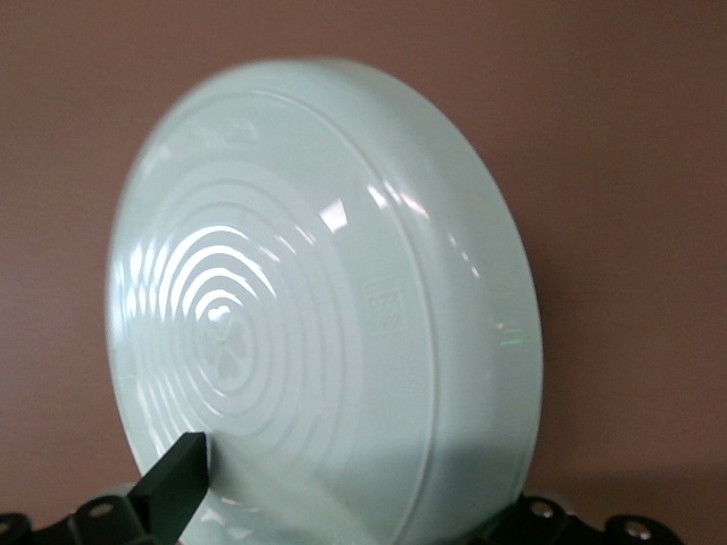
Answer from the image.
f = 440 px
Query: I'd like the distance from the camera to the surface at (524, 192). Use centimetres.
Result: It's 19.6 centimetres away.
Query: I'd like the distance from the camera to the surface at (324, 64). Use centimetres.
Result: It's 11.8 centimetres away.
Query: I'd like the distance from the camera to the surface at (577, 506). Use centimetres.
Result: It's 17.3 centimetres away.
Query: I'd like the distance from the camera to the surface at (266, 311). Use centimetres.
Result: It's 12.2 centimetres away.
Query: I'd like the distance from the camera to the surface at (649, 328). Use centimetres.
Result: It's 17.9 centimetres away.
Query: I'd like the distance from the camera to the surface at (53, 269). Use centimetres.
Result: It's 22.8 centimetres away.
